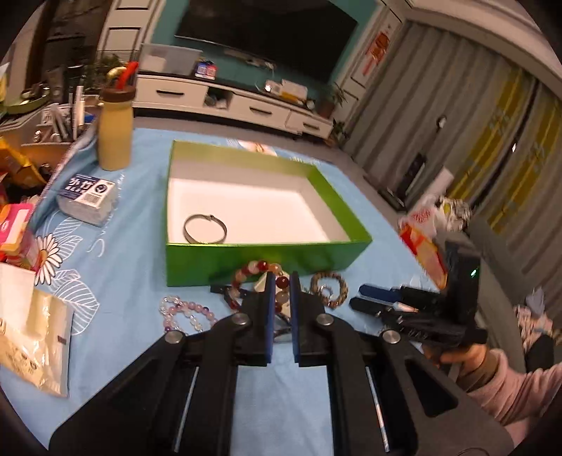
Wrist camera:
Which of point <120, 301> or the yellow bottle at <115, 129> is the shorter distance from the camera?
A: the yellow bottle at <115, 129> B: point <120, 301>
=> B
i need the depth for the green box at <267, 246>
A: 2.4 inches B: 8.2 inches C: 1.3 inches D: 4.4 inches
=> B
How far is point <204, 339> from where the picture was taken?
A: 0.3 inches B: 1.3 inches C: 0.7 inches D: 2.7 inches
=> D
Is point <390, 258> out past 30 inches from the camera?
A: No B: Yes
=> A
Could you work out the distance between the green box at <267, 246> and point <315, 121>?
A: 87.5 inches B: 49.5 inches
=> A
